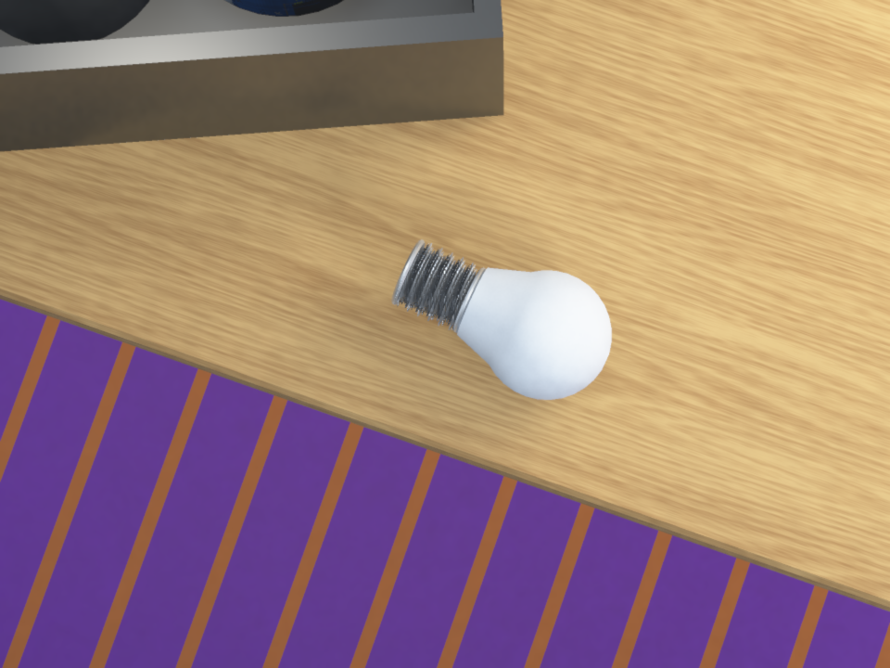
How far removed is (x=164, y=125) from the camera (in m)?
0.881

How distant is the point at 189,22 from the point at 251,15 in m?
0.023

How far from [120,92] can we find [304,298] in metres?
0.115

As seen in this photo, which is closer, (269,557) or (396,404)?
(396,404)

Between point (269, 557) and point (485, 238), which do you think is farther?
point (269, 557)

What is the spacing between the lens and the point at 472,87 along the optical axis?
33.62 inches

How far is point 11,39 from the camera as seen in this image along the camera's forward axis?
2.980 ft

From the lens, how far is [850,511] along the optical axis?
884mm

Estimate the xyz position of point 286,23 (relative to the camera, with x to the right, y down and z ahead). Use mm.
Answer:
(-58, -113, 906)

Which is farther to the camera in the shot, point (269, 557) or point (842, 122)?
point (269, 557)

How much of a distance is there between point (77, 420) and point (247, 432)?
0.387 ft

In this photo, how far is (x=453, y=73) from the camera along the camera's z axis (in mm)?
831

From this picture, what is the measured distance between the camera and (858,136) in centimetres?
89.9

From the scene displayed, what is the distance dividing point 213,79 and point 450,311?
0.120m

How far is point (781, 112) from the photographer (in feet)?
2.956

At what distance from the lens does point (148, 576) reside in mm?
1693

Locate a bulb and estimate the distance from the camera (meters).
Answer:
(514,320), 0.852 meters

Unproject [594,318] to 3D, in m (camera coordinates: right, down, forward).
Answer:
(0.052, -0.005, 0.856)
